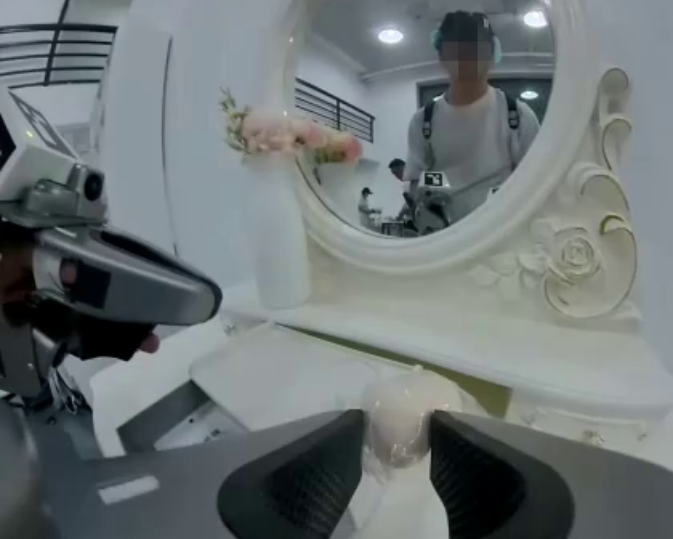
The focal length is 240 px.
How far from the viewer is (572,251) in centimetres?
19.2

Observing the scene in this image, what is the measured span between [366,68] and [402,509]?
5.198m

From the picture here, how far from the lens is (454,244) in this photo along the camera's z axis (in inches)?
11.26

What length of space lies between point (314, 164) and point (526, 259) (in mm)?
419

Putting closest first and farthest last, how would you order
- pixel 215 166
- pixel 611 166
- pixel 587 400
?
pixel 587 400 < pixel 611 166 < pixel 215 166

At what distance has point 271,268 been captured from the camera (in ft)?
1.291

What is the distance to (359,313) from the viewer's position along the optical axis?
1.153 ft

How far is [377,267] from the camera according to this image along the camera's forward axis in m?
0.368

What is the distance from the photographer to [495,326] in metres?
0.257

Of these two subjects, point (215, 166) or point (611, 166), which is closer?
point (611, 166)

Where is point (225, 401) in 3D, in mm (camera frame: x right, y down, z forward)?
(-118, 129, 225)

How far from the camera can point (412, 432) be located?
92mm

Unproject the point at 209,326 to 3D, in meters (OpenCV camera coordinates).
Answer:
(-0.318, 0.134, 0.583)

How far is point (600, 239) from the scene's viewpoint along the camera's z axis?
0.174 meters

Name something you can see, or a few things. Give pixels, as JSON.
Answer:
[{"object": "oval mirror", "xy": [422, 97]}]

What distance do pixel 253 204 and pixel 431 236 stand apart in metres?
0.281

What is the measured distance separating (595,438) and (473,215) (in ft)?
0.938

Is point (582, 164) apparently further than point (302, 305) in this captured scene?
No
